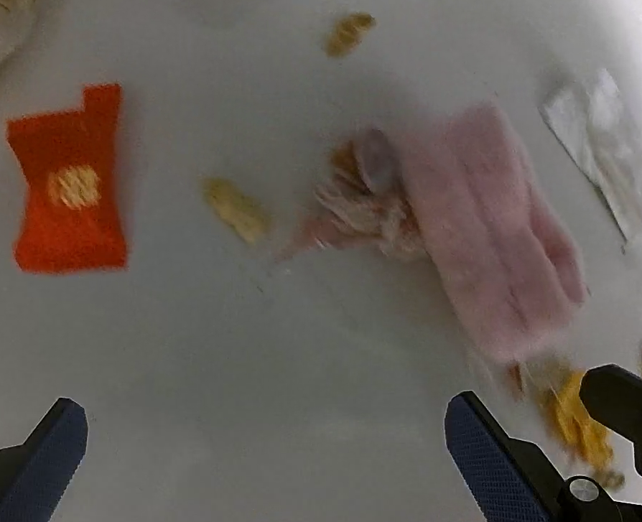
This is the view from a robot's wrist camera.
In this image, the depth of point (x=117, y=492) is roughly 0.142 m.
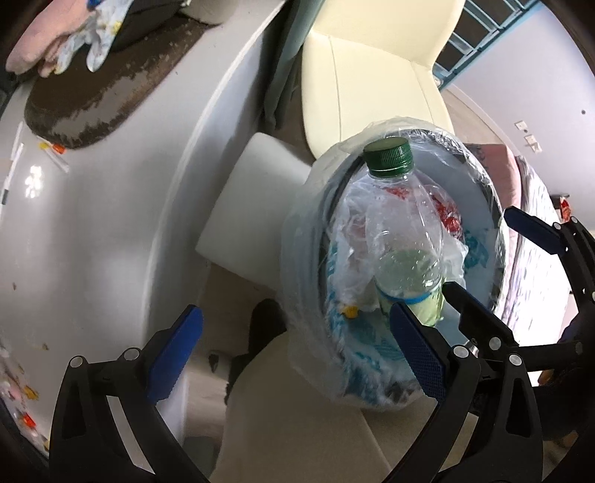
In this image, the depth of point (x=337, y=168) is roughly 0.150 m.
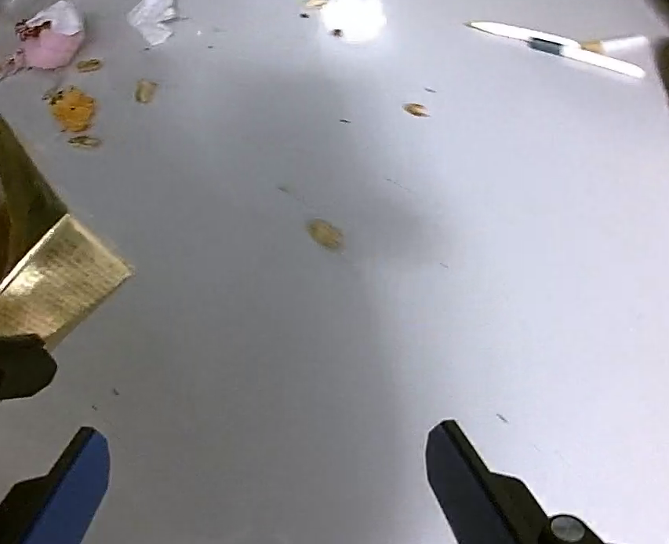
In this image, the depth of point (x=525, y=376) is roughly 0.249 m.
